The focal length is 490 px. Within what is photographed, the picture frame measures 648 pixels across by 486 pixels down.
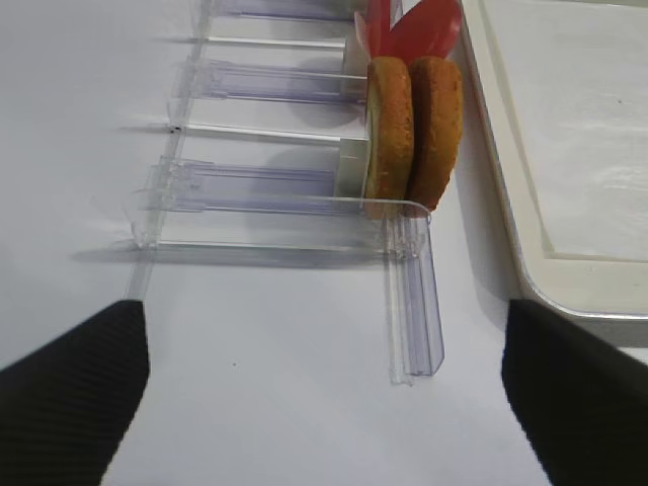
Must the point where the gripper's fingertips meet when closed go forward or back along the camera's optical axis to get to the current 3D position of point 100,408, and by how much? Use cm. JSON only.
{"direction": "back", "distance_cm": 2.2}

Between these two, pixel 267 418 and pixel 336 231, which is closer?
pixel 267 418

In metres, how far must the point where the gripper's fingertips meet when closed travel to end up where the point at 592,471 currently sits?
0.059

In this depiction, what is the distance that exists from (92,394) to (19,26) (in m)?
0.448

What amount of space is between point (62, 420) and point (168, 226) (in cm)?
24.9

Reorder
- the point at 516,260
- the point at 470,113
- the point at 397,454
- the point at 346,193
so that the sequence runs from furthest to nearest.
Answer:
the point at 470,113, the point at 346,193, the point at 516,260, the point at 397,454

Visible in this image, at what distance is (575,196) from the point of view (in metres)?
0.358

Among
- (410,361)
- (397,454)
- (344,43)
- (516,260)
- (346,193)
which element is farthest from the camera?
(344,43)

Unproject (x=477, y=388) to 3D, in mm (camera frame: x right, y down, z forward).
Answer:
(85, 94, 279)

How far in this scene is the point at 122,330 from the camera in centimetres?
10.6

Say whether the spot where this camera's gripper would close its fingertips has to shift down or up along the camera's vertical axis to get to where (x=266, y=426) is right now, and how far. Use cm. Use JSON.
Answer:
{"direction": "down", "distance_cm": 8.0}

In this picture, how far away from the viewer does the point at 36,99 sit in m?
0.383

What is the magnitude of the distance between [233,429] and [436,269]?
15.5 cm

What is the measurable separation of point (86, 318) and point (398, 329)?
18.1 centimetres

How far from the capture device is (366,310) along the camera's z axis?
0.301 m

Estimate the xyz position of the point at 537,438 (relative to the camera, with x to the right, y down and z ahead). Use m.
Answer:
(0.045, 0.046, 0.105)

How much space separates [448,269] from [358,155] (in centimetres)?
9.4

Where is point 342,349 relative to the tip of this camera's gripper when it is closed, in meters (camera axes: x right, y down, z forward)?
(0.009, 0.047, 0.164)

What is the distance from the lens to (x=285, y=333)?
28.8cm

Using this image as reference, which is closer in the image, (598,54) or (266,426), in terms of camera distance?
(266,426)

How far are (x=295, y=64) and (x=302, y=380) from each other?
0.270 m

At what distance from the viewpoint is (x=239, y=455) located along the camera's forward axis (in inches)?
9.88

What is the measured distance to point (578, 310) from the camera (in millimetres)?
306

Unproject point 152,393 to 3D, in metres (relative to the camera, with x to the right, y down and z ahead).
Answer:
(-0.092, 0.092, 0.265)

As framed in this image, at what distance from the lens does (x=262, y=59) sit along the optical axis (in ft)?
1.406

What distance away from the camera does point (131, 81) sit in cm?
40.1
